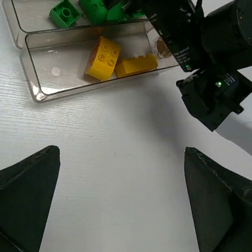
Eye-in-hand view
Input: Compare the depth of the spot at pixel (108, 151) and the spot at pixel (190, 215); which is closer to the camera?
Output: It looks like the spot at pixel (108, 151) is nearer.
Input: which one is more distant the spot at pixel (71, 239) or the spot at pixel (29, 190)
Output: The spot at pixel (71, 239) sits farther back.
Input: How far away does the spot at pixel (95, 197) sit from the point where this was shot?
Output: It's 39.4 cm away.
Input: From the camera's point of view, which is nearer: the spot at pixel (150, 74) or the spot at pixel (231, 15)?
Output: The spot at pixel (231, 15) sits closer.
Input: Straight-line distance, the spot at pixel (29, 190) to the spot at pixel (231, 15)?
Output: ~25.5 cm
